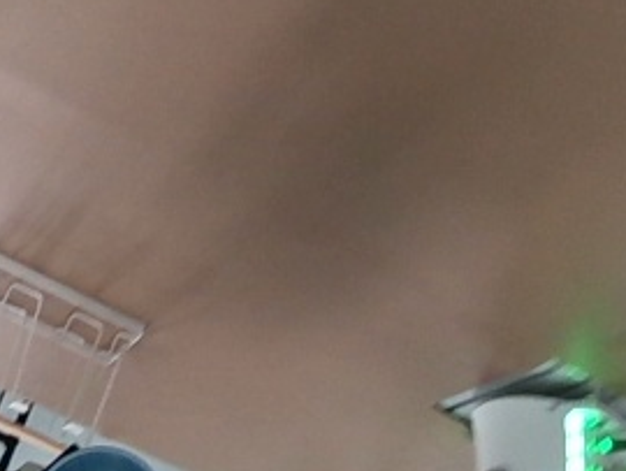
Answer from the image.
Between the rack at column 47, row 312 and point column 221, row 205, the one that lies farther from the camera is the rack at column 47, row 312.
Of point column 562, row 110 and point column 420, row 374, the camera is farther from point column 420, row 374.
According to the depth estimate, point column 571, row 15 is 63.2 cm from the camera.
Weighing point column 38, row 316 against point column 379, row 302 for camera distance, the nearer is point column 379, row 302.
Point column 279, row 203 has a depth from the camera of 86.9 cm.
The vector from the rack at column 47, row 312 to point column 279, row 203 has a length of 45.9 cm.
